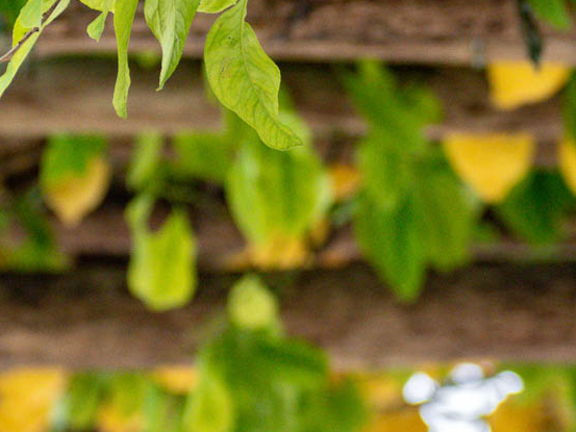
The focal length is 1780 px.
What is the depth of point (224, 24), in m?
0.88
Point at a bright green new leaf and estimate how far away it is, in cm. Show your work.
Position in the image: (246, 77)
Edges: (219, 18), (279, 147)
Span in pixels = √((279 - 219)² + (147 - 18)²) = 142 px
Physical span ≈ 7.0 cm
Distance from the camera = focal length · physical span / span in pixels = 1780 · 7.0 / 142 = 87.7 cm
